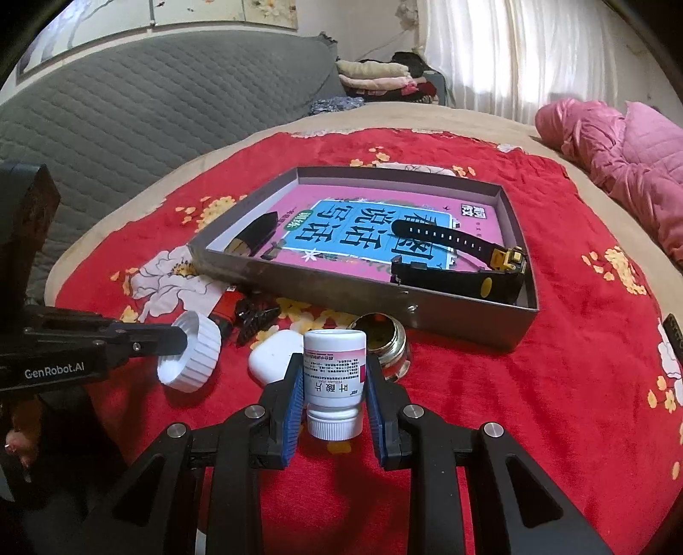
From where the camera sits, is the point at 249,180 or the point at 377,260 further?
the point at 249,180

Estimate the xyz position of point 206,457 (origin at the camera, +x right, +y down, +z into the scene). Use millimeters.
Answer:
(-39, 50, 61)

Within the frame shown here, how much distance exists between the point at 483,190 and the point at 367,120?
0.731m

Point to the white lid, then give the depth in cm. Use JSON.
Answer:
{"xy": [192, 359], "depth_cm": 12.3}

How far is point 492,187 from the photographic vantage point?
27.5 centimetres

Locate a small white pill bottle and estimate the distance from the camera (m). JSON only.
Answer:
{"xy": [335, 380], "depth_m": 0.097}

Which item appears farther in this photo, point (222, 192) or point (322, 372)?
point (222, 192)

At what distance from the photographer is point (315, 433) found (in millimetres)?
101

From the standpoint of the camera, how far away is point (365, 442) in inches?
4.83

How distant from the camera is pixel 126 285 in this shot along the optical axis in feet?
0.753

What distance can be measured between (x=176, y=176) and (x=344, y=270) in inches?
25.75

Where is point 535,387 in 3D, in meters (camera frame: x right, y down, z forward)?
(0.128, 0.061, 0.125)

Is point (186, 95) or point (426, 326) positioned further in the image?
point (186, 95)

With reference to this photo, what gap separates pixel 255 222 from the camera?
0.847 feet

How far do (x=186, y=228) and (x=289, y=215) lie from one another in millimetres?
168

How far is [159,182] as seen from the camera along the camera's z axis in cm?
58.5

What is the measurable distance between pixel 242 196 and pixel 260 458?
389 mm

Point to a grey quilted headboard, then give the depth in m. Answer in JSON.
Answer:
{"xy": [149, 103], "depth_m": 0.490}

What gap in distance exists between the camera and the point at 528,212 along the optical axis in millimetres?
278

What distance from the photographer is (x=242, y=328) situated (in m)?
0.191
